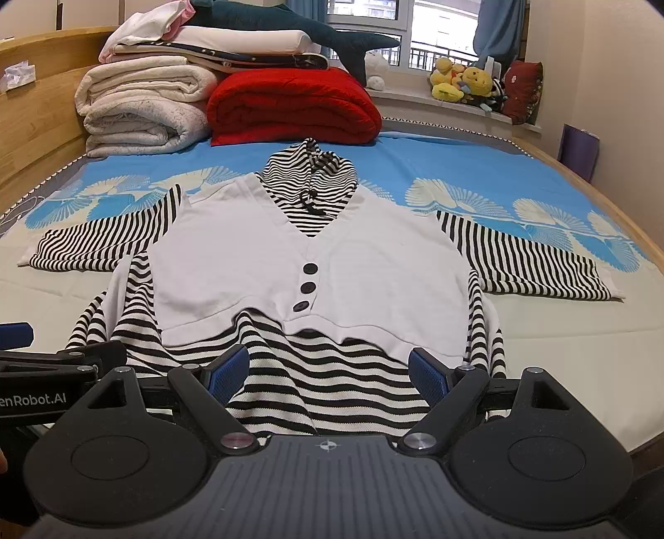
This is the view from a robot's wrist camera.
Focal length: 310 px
[request] Find the depth of point column 133, row 336. A rough figure will do. Tell me briefly.
[reply] Maybe 30 centimetres.
[request] What is the depth value of point column 476, row 188? A rough figure will do. Tell me briefly.
[reply] Close to 74 centimetres.
[request] Which sits in front relative to the camera, point column 375, row 292 or point column 434, row 133? Tell me briefly.
[reply] That's point column 375, row 292.
[request] point column 448, row 293 or point column 297, row 378 nearer to camera
Tell me briefly.
[reply] I'd say point column 297, row 378.
[request] Estimate the distance between the camera and point column 93, row 221. A rough figure will do. Tell me briefly.
[reply] Looks like 51 centimetres.
